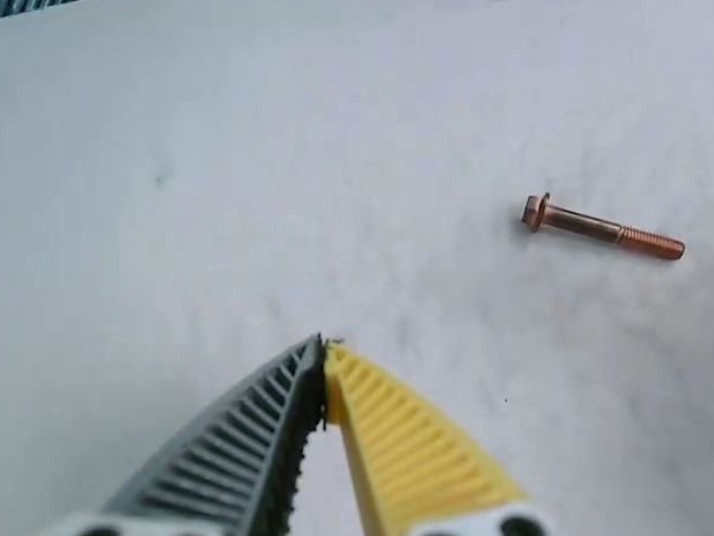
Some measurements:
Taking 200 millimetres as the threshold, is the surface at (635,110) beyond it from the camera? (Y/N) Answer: Y
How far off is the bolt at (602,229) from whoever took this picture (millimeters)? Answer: Approx. 240 millimetres
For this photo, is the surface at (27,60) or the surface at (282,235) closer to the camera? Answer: The surface at (282,235)
